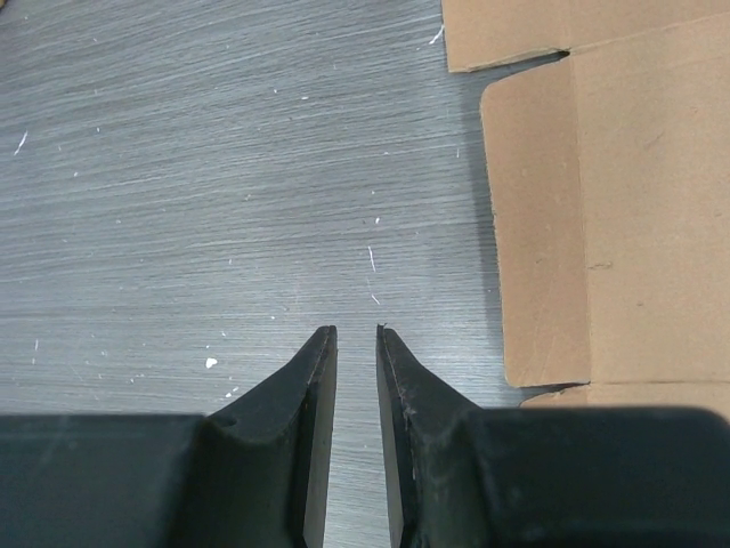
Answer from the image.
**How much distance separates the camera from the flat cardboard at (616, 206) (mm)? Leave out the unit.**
235

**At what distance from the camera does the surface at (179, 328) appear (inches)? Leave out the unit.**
13.6

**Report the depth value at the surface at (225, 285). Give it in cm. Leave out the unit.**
32.7

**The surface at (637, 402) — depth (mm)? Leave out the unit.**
252

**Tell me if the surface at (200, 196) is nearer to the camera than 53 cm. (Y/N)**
Y

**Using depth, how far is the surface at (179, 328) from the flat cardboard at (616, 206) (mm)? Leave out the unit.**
306

